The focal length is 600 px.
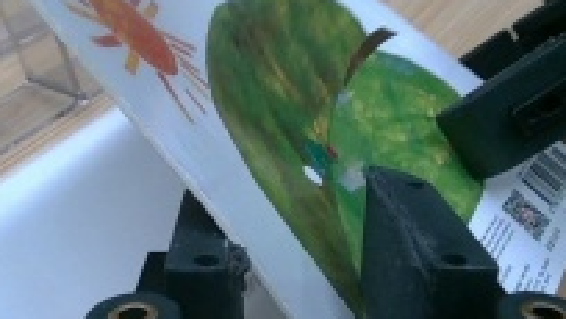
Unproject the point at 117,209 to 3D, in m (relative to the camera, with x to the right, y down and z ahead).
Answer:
(-0.045, 0.014, 0.162)

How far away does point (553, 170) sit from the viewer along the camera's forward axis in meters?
0.203

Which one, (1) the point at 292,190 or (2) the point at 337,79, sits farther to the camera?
(2) the point at 337,79

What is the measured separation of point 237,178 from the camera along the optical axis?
0.113 meters

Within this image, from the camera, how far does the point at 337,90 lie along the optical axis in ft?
0.613

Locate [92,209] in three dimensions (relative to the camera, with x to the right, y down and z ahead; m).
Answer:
(-0.052, 0.014, 0.161)

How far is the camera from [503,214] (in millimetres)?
181

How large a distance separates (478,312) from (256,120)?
3.35 inches

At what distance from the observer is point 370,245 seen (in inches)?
4.07

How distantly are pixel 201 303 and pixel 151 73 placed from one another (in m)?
0.055

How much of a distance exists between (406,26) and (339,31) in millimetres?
35

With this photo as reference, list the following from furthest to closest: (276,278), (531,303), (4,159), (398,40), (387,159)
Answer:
(4,159) > (398,40) > (387,159) > (276,278) > (531,303)

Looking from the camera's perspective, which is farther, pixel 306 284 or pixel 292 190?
pixel 292 190

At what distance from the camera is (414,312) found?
80 millimetres

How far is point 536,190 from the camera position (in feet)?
0.636

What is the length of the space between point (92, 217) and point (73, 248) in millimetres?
11

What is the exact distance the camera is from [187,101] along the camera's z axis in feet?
0.399

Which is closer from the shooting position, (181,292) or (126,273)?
(181,292)

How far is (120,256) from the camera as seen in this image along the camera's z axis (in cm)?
15.0

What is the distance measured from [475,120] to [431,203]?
0.293 ft

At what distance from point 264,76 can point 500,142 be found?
7.0 centimetres

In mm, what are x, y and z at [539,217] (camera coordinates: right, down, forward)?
(78, 18, 188)

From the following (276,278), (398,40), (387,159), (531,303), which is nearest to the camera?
(531,303)
